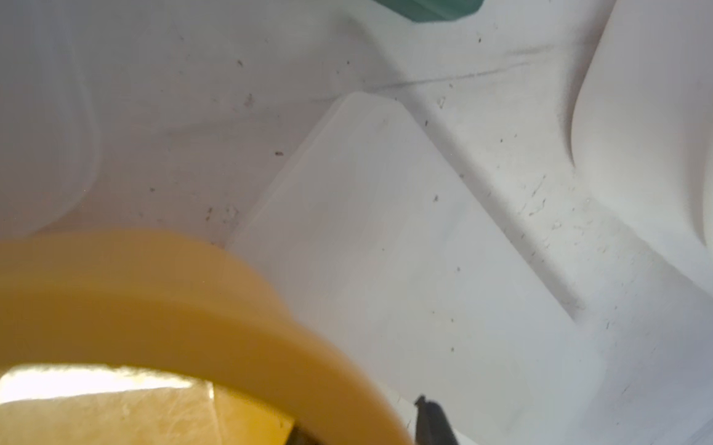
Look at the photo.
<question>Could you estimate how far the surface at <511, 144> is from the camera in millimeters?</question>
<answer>178 millimeters.</answer>
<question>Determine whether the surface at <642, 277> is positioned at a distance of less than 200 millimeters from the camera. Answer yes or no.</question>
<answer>No.</answer>
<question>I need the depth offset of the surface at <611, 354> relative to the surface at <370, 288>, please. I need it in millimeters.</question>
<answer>136 millimeters.</answer>
